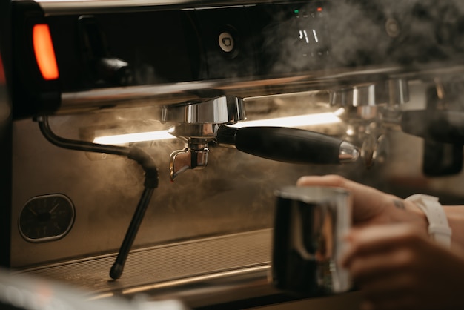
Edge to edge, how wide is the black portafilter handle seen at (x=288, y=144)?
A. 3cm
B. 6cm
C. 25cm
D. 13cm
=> A.
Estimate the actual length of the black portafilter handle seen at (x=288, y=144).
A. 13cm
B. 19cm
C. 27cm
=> A.
